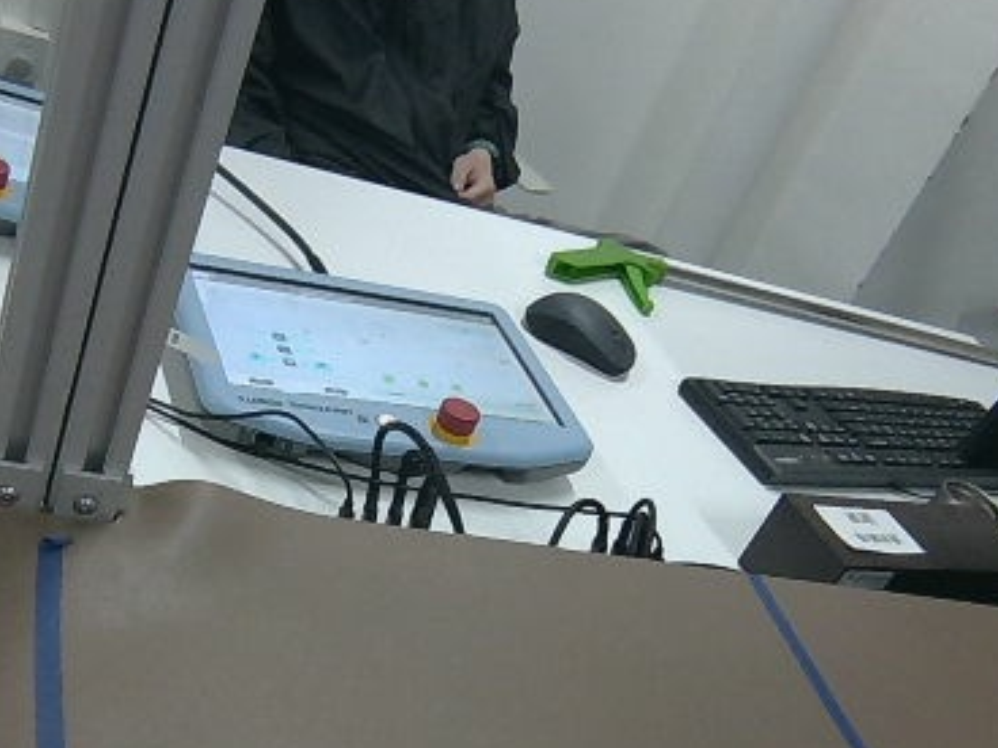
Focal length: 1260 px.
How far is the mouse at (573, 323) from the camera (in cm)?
113.1
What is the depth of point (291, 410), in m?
0.824
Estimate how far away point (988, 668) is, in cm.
75.0
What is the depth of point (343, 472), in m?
0.784
